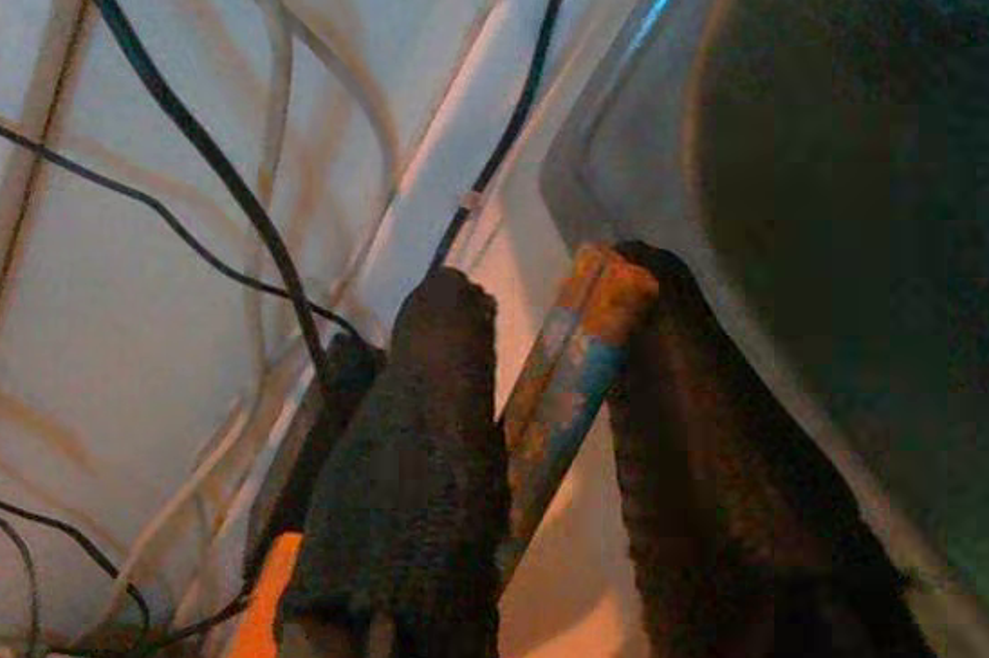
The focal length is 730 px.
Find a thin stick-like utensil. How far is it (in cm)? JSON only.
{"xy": [567, 359], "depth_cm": 8.6}
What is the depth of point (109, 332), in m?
0.366
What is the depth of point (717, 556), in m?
0.062
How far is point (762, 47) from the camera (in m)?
0.232
